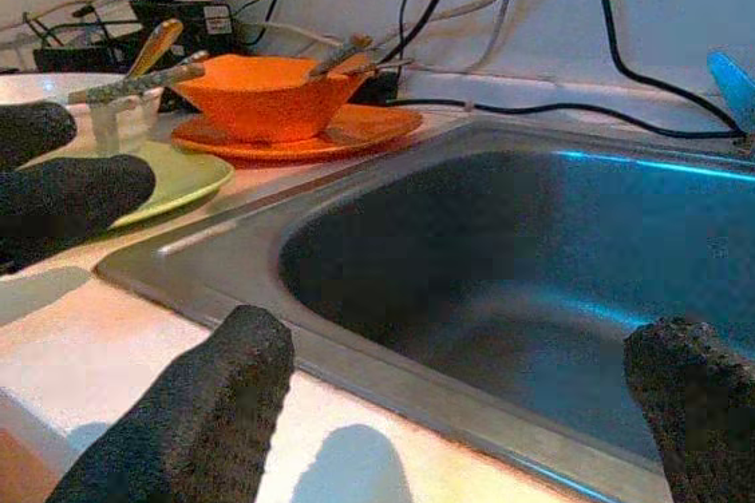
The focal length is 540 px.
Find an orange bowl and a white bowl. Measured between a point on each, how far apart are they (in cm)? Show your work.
Orange bowl: pixel (260, 99), depth ~ 41.9 cm
White bowl: pixel (114, 127), depth ~ 30.3 cm
Difference in the image plane ~ 7.4 cm
Depth difference = 41.9 - 30.3 = 11.6 cm
Distance = sqrt(difference in the image plane**2 + depth difference**2) = sqrt(7.4**2 + 11.6**2) = 13.8 cm
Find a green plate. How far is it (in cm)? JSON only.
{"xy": [185, 177], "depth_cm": 35.0}
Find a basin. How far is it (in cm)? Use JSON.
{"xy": [462, 280], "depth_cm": 50.3}
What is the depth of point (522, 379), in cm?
45.1
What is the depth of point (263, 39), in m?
0.741
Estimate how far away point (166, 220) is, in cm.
31.6
